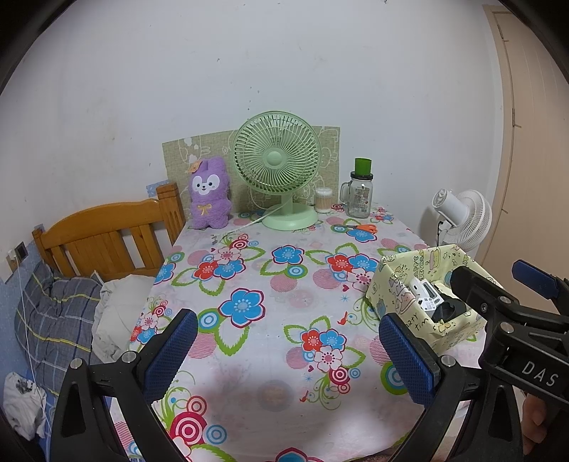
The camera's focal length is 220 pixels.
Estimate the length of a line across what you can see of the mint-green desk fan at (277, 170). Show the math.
True size ≈ 19.9 cm
Edges: (235, 168), (316, 172)
Apparent size = √((316 − 235)² + (172 − 168)²) = 81 px
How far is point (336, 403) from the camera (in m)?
0.22
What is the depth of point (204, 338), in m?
0.31
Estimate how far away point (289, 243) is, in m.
0.55
